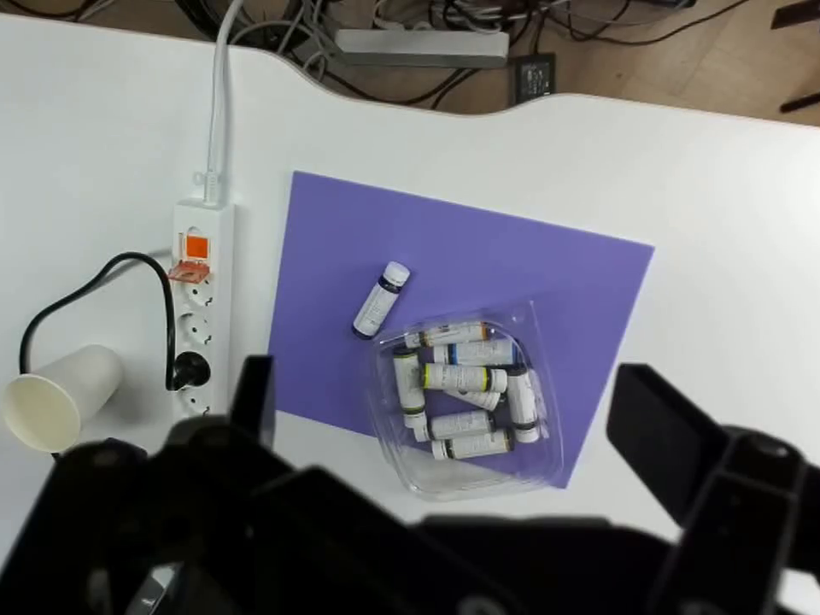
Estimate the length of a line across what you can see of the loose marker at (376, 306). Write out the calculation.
Actual size ~ 8.4 cm
Edges: (359, 337), (401, 264)
Size in the image = sqrt((401 - 359)**2 + (337 - 264)**2) = 84 px
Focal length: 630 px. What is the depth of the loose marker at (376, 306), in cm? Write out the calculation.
Distance = focal length * actual size / size in the image = 630 * 8.4 / 84 = 63.0 cm
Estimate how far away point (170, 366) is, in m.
0.641
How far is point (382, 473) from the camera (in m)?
0.698
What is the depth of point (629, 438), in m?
0.151
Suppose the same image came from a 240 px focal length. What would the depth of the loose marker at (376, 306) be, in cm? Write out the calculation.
Distance = focal length * actual size / size in the image = 240 * 8.4 / 84 = 24.0 cm
